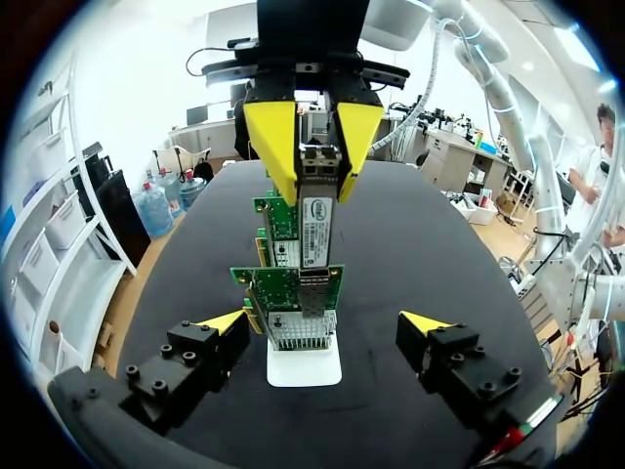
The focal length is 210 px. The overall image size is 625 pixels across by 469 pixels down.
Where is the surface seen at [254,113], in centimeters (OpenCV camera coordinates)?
(-3.7, -6.9, 9.3)

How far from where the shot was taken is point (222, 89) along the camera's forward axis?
83.94 inches

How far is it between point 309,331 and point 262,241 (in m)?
0.096

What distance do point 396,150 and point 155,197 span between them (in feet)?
8.855

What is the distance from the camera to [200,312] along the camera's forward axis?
0.231m

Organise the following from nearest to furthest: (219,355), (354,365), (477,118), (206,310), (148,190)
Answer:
(219,355)
(354,365)
(206,310)
(148,190)
(477,118)

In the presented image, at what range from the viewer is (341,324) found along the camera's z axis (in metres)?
0.239

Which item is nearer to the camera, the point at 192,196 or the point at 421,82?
the point at 192,196

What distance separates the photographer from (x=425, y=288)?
28.3cm

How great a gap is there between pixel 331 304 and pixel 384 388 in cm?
14.1

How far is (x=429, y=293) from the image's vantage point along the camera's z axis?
0.901ft

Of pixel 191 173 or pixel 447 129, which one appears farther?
pixel 447 129

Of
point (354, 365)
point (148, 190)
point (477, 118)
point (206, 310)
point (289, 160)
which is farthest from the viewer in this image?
point (477, 118)

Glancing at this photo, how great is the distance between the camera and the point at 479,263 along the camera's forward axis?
0.325 m

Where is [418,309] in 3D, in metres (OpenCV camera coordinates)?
(0.135, 0.099, 0.255)

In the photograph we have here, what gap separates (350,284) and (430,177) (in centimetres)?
199.7

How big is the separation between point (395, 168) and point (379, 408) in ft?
2.223

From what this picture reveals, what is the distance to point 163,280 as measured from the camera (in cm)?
26.0

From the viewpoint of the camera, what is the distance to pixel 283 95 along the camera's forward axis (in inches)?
3.89

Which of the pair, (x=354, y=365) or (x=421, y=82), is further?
(x=421, y=82)

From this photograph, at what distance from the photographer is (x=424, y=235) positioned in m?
0.380

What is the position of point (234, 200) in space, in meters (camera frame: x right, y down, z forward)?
(-0.206, -0.090, 0.449)

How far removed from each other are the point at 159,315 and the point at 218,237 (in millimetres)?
181
